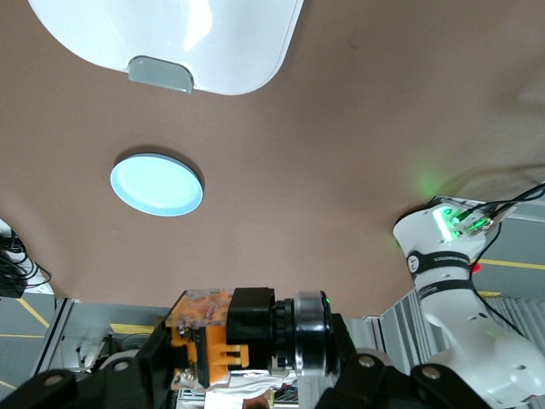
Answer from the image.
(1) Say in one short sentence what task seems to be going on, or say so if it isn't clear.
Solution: No clear task can be made out; the camera just looks over a brown surface with a few objects on it.
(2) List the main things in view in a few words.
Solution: Brown surface, light blue disc, white rounded object with a grey tab, white robot arm, black and orange gripper, cables
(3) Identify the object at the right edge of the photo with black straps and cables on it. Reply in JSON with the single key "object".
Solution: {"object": "white robot arm"}
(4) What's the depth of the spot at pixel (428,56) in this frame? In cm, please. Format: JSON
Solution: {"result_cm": 48.8}
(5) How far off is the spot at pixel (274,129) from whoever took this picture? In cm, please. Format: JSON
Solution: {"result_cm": 59.2}
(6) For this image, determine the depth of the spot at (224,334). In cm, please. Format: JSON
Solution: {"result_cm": 12.6}
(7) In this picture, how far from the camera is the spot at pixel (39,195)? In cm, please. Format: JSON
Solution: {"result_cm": 72.4}
